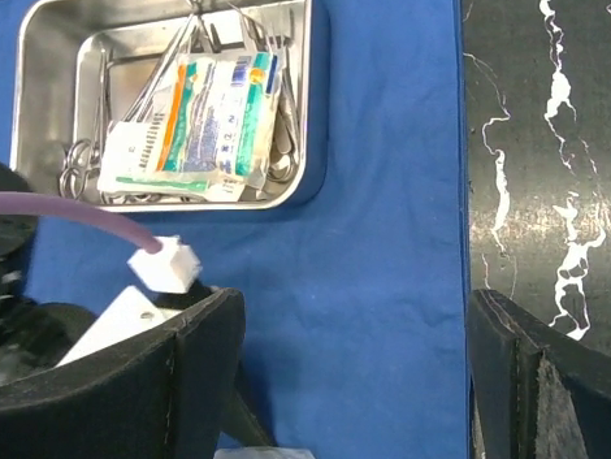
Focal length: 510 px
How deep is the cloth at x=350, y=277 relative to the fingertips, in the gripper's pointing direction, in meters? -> 0.106 meters
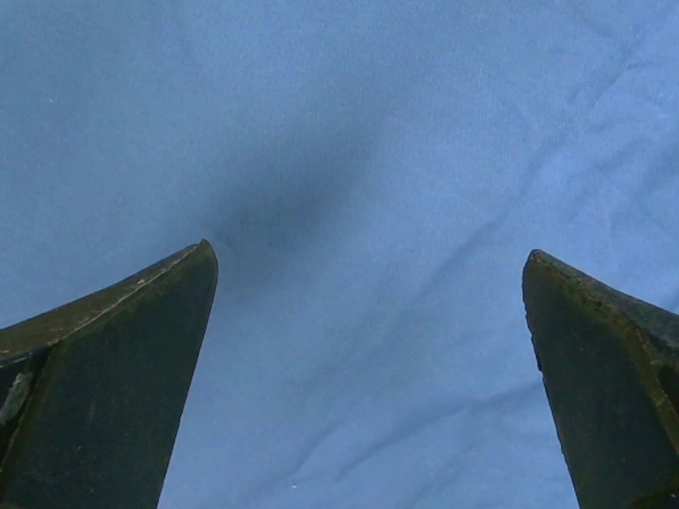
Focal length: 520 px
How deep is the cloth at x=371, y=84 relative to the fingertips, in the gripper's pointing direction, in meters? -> 0.121 meters
